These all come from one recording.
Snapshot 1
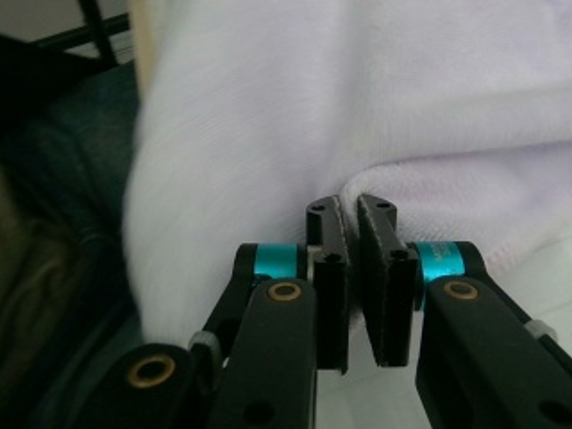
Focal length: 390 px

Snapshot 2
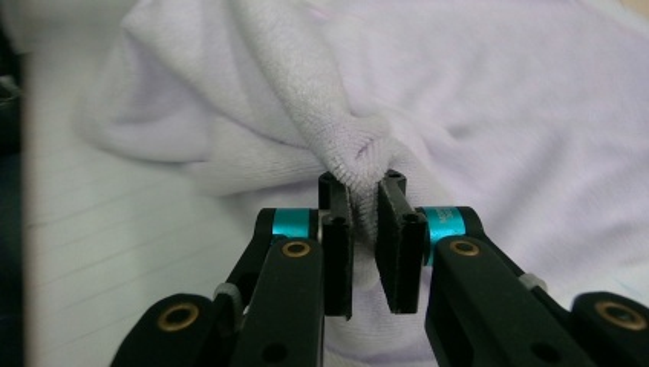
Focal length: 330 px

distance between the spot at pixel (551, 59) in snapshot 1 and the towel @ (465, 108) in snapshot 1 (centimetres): 5.5
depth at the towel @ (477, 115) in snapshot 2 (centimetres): 23.5
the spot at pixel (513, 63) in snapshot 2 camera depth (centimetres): 25.9
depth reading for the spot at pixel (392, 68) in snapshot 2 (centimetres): 26.1
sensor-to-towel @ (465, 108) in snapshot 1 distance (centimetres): 16.1
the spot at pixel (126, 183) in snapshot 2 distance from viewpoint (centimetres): 22.0
